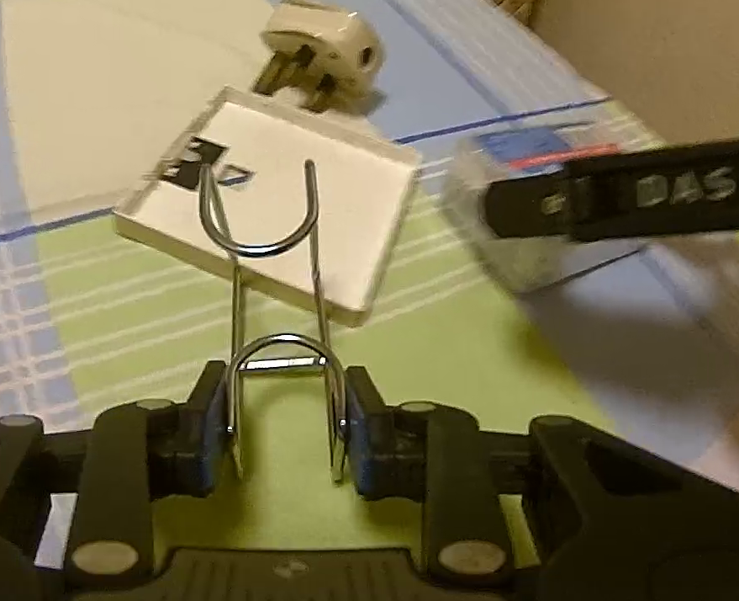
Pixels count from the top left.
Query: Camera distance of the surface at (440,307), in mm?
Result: About 212 millimeters.
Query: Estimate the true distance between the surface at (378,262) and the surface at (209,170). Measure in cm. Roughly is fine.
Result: Roughly 7 centimeters.
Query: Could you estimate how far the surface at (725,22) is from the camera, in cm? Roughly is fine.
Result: Estimated at 64 centimeters.
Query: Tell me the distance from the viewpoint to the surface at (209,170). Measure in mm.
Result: About 222 millimeters from the camera.
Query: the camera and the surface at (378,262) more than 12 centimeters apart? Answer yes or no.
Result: yes
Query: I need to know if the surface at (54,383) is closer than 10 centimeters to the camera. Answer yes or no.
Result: no
